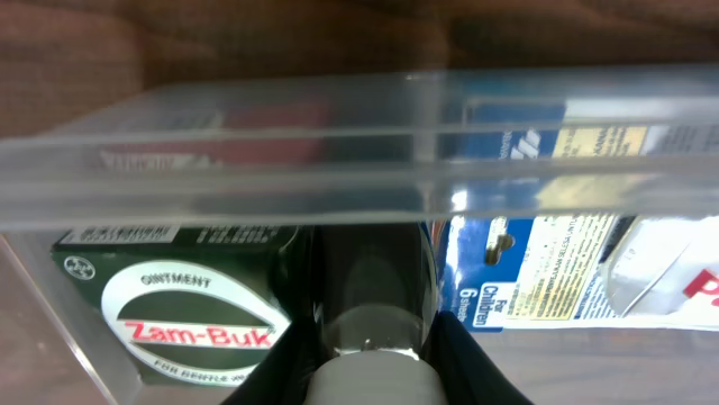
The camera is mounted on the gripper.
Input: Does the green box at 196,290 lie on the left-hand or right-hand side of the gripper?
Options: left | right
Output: left
